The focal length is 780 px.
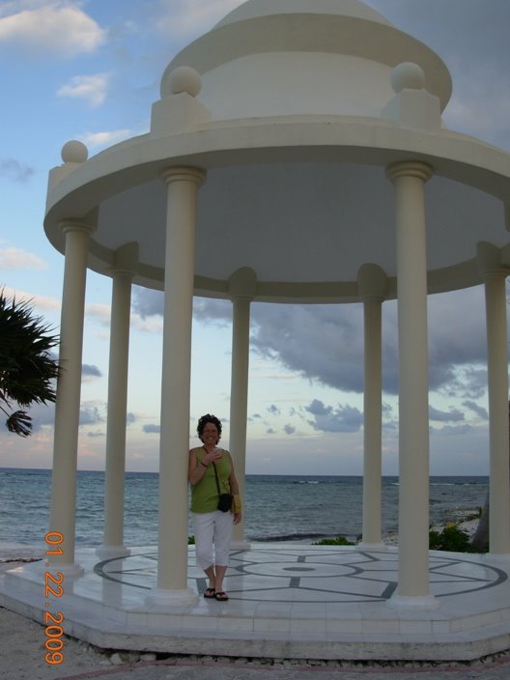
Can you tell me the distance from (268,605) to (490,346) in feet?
32.4

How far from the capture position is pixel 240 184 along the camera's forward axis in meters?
16.7

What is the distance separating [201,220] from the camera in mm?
18594

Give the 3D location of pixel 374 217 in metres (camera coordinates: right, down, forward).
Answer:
(2.84, -2.90, 18.47)

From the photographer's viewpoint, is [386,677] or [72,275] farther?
[72,275]

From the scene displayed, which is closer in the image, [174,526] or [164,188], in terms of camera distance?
[174,526]

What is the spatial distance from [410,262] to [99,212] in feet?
23.1

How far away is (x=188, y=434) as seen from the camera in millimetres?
11609

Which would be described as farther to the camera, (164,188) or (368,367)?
(368,367)

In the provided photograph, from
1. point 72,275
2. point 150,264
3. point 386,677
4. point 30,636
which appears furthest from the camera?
point 150,264

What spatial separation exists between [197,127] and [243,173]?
423 cm

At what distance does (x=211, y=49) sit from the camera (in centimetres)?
1606

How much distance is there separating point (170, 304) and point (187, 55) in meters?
7.20

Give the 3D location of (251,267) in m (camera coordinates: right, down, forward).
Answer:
(-0.09, -2.00, 21.31)

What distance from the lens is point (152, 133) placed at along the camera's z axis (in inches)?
483

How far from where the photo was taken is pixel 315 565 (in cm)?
1641

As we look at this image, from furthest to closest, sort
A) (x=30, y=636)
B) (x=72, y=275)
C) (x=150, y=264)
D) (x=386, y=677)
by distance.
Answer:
1. (x=150, y=264)
2. (x=72, y=275)
3. (x=30, y=636)
4. (x=386, y=677)

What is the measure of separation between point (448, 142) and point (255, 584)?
791 centimetres

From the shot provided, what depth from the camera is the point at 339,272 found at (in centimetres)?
2183

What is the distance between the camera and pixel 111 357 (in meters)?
18.2

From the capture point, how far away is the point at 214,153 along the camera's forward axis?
11727mm

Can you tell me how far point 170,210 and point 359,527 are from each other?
2704 inches

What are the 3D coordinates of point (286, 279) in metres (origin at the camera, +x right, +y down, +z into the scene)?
(0.90, -1.73, 22.22)
